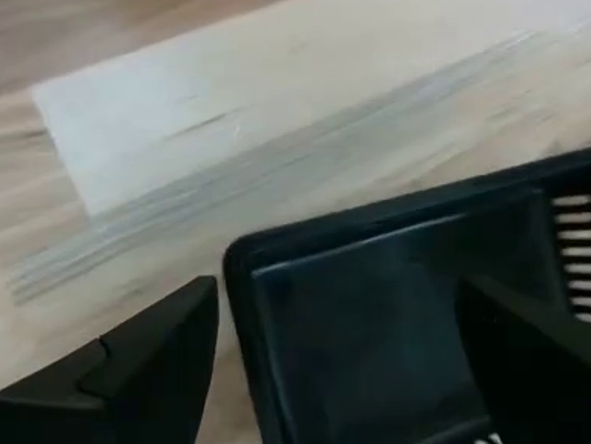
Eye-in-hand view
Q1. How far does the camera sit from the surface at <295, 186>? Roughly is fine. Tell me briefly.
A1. The estimated depth of the surface at <295, 186> from the camera is 17 cm.

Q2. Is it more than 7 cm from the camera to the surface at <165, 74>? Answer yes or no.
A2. Yes

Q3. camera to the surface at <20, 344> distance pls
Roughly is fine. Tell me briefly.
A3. In camera coordinates, the surface at <20, 344> has a depth of 15 cm.

